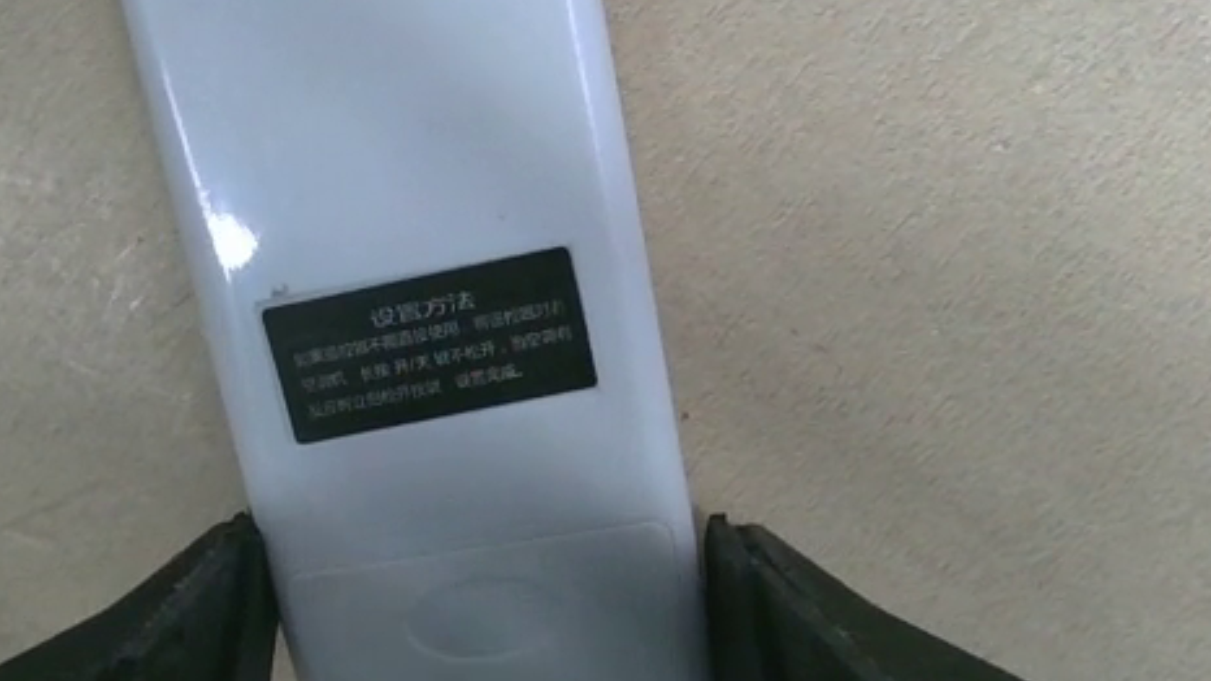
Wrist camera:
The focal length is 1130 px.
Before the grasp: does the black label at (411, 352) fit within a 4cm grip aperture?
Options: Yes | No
Yes
